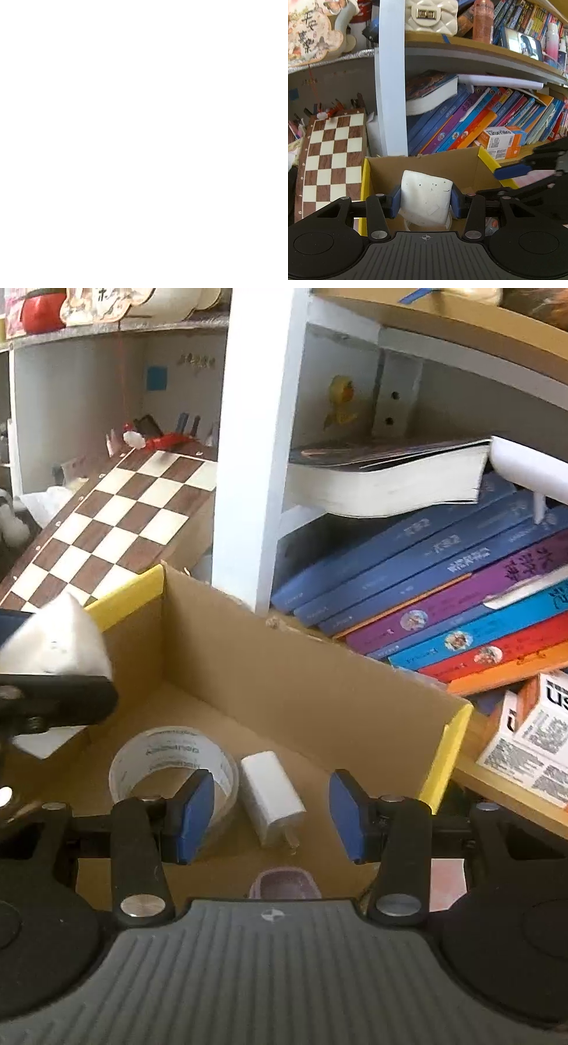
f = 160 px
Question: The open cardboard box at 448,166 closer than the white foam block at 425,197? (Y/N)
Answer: N

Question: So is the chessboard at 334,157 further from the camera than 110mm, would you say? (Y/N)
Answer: Y

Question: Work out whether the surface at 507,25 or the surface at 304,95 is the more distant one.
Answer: surface at 304,95

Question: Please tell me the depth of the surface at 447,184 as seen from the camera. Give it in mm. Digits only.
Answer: 135

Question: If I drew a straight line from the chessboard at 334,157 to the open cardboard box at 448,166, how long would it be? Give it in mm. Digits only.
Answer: 228

